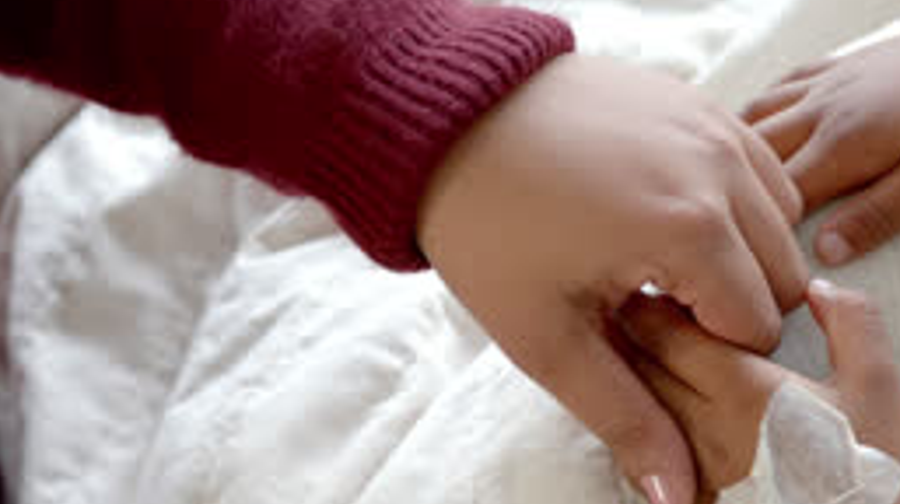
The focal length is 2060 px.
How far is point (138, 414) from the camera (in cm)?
81.7
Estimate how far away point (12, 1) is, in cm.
71.0
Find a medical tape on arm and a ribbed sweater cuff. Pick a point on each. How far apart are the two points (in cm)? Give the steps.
Medical tape on arm: at (807, 502), depth ~ 66.2 cm
Ribbed sweater cuff: at (418, 113), depth ~ 65.4 cm
Offset in the image plane ~ 17.5 cm
Depth offset = 66.2 - 65.4 = 0.8 cm
Total distance = sqrt(offset in the image plane**2 + depth offset**2) = sqrt(17.5**2 + 0.8**2) = 17.5 cm
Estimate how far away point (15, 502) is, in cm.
81.6
